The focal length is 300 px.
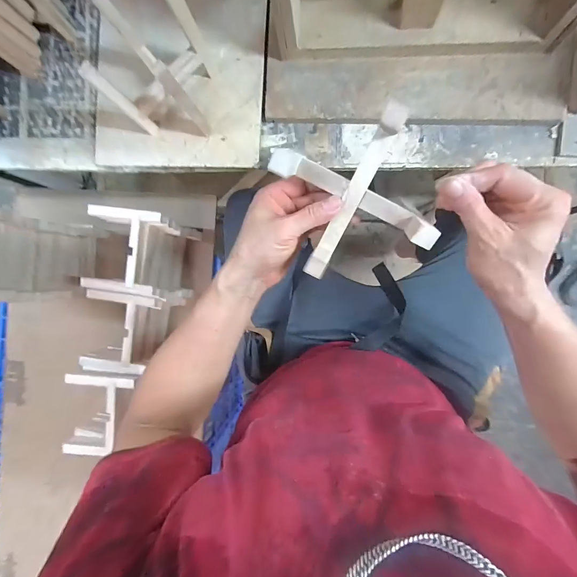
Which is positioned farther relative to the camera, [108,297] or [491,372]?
[108,297]

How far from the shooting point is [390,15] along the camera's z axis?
45.1 cm

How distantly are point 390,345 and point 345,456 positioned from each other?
318 millimetres

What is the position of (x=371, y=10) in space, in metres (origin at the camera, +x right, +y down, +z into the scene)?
(0.126, -0.421, 0.456)

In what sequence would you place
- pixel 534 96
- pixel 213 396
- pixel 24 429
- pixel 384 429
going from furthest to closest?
pixel 24 429, pixel 534 96, pixel 213 396, pixel 384 429

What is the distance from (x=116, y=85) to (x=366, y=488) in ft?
2.360

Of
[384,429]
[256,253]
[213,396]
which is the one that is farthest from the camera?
[213,396]

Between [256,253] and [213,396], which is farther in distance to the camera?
[213,396]

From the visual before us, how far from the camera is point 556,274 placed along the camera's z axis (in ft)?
3.328

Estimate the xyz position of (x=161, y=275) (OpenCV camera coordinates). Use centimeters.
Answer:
(-27.9, -3.0, 67.1)

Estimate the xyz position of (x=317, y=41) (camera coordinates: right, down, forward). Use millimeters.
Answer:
(45, -383, 467)

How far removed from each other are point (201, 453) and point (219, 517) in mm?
101

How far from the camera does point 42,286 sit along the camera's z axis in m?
0.660

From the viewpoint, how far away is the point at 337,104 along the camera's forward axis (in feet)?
1.595

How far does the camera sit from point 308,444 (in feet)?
0.764

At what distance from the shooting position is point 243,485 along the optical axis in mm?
207

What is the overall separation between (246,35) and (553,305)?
0.584 m

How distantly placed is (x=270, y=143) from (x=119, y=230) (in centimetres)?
48.3

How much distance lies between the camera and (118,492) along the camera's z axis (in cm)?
24.2

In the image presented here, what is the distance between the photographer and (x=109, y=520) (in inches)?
8.45

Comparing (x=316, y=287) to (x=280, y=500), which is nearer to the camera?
(x=280, y=500)

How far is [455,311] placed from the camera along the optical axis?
51.5 centimetres

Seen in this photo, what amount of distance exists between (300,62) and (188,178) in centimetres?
74.5
